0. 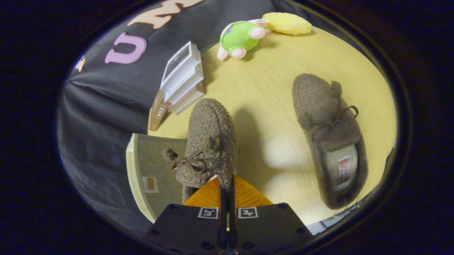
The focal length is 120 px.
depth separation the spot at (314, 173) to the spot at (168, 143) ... 12.2 cm.
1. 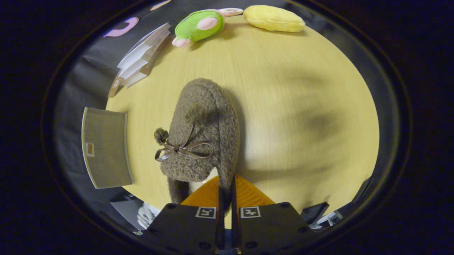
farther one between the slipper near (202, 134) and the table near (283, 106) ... The table.
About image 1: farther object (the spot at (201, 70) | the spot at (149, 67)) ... The spot at (149, 67).
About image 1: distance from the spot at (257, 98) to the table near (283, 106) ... 4.5 cm.
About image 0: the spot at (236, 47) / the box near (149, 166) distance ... 40.2 cm.
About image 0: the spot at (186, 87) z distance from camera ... 32.6 cm.
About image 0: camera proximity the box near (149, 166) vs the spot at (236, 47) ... The box near (149, 166).
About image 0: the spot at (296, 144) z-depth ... 18.3 cm.
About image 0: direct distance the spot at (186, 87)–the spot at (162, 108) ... 17.6 cm.
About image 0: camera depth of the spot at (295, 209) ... 14.1 cm.
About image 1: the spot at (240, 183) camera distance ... 11.8 cm.
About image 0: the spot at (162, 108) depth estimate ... 41.7 cm.
